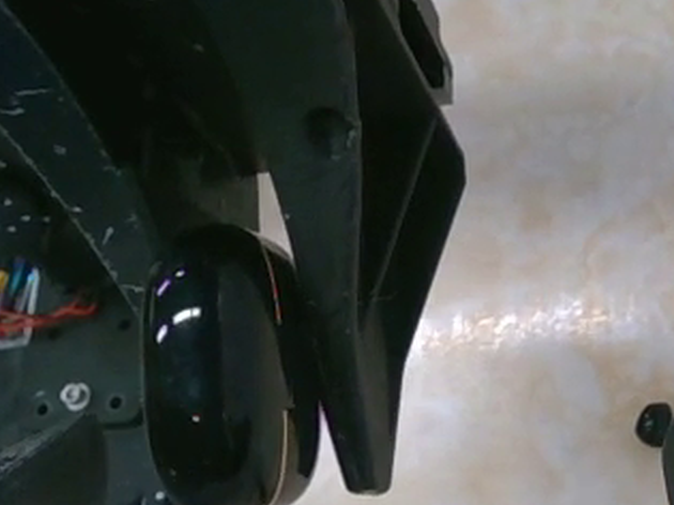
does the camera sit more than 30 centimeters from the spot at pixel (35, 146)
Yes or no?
no

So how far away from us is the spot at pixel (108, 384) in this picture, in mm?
around 455 millimeters

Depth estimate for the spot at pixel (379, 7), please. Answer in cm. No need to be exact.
around 16 centimeters

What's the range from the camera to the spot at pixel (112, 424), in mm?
around 447 millimeters

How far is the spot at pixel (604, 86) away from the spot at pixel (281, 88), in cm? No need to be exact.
around 32 centimeters

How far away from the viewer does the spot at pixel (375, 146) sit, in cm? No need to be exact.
around 19 centimeters

